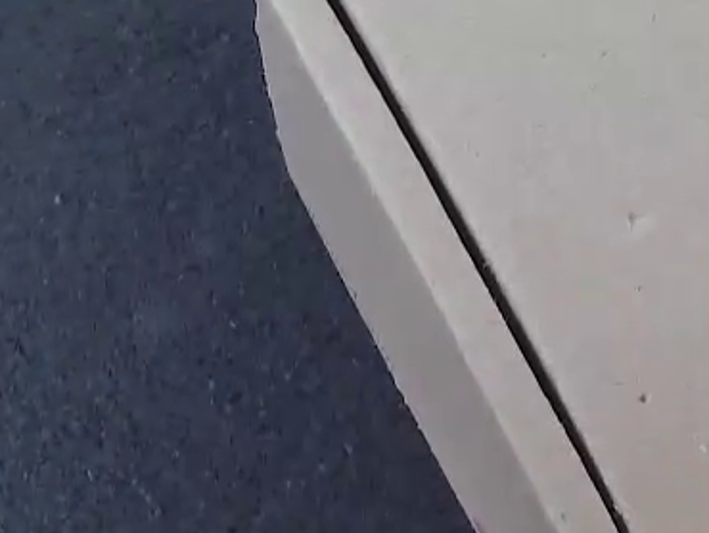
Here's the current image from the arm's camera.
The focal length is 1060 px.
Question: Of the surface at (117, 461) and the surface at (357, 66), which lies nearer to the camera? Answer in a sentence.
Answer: It looks like the surface at (357, 66) is nearer.

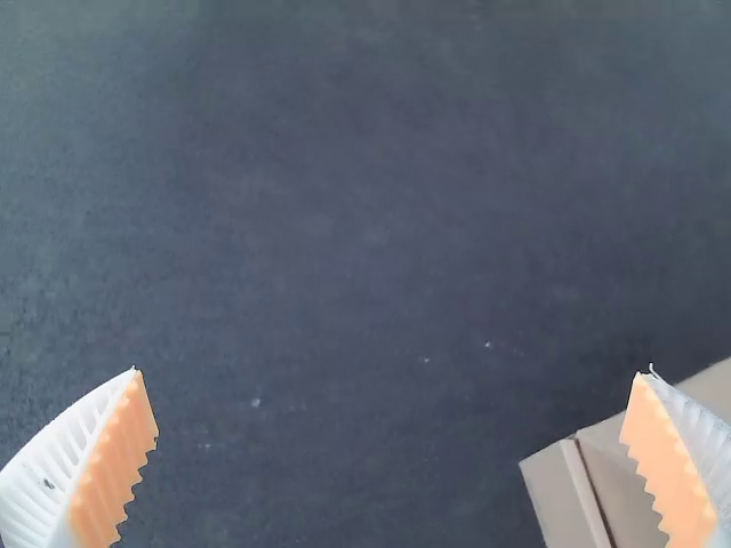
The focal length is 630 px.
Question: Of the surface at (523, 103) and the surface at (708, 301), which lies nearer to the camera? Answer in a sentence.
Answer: It looks like the surface at (708, 301) is nearer.

